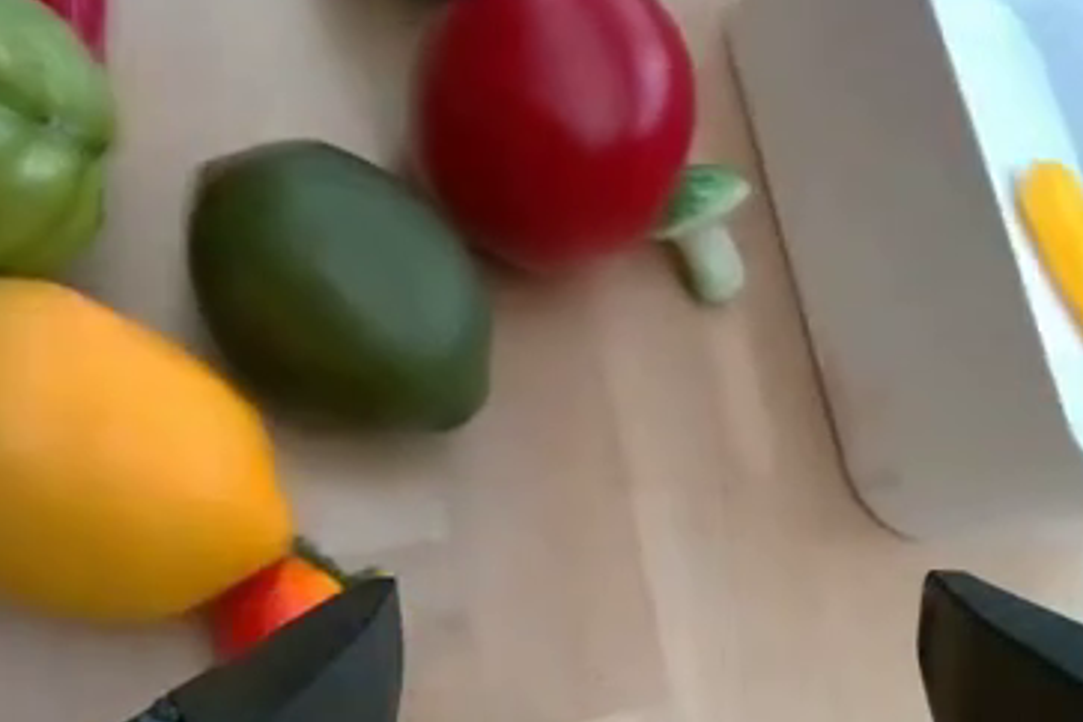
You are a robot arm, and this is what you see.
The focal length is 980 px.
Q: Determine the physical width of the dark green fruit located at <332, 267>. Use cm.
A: 5.8 centimetres.
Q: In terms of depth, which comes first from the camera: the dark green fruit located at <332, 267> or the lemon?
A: The lemon.
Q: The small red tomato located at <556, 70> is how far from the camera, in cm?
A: 20.9 centimetres.
